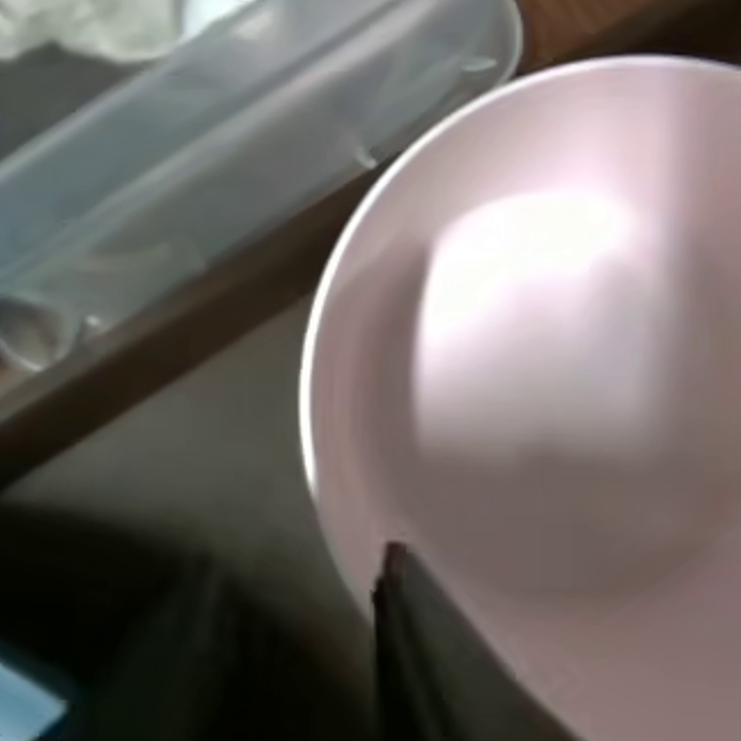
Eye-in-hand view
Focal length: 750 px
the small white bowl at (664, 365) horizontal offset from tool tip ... 77 mm right
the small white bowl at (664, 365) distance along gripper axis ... 66 mm
